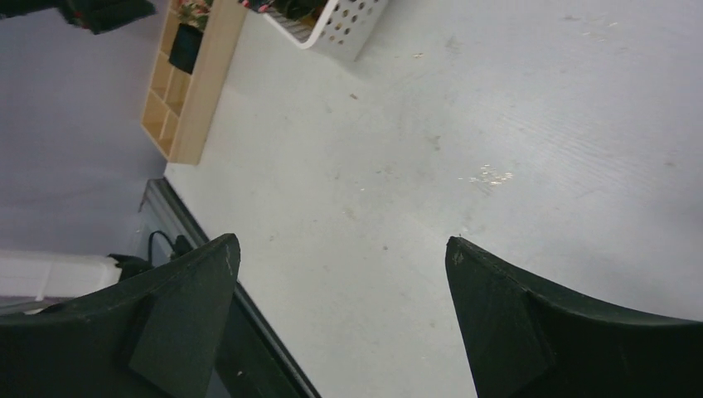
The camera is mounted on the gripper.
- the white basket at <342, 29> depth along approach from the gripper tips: 30.6 cm.
